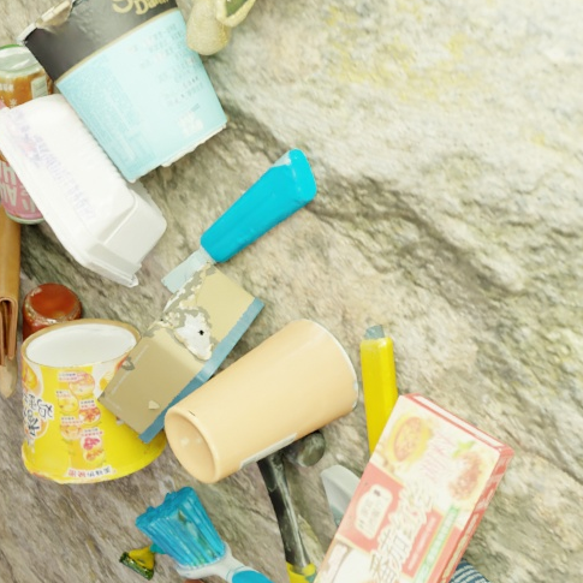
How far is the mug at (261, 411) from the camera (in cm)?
76.7
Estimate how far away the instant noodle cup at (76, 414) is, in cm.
100.6
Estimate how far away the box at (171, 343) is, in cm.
86.5
